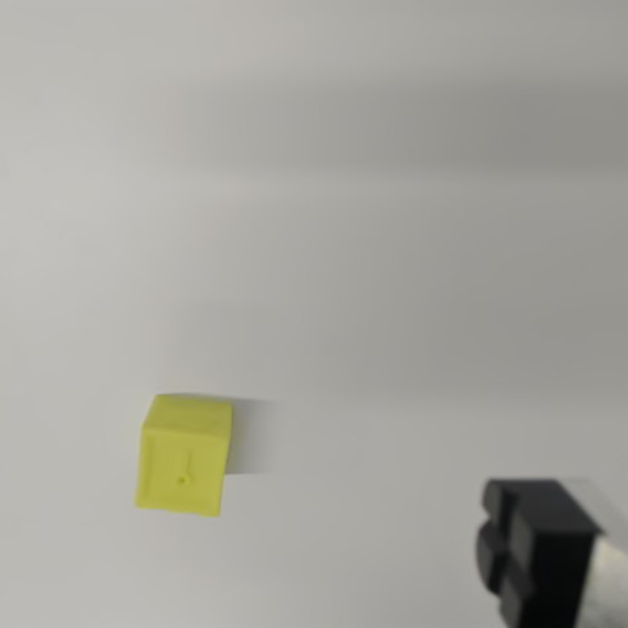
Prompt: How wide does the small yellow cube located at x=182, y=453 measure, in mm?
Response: Just about 55mm.

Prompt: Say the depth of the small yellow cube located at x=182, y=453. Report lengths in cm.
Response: Looks like 40.7cm.

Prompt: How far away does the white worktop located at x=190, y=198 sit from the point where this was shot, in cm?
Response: Approximately 41.6cm.

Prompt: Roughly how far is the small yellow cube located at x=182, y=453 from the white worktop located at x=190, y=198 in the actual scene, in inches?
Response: About 6.3in.

